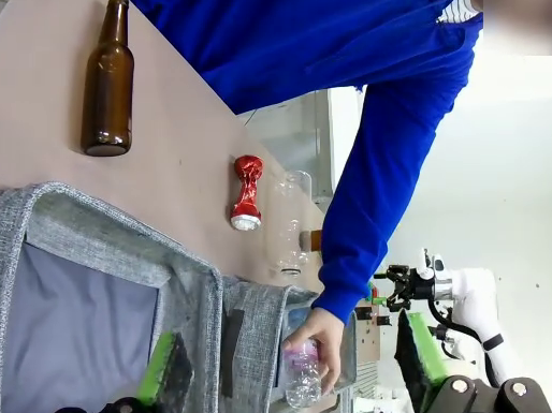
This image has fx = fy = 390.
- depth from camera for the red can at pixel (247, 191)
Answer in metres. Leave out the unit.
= 0.66
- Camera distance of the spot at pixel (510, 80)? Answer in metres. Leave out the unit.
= 1.92
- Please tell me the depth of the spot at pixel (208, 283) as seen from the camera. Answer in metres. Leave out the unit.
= 0.46
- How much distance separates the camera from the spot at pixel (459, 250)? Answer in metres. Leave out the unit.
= 3.50
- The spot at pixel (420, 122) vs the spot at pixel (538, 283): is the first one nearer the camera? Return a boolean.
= True
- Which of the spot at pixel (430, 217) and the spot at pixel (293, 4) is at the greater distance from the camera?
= spot at pixel (430, 217)
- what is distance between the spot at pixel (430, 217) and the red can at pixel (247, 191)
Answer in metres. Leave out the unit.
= 3.46
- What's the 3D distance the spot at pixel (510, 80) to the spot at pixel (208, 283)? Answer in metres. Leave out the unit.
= 2.23
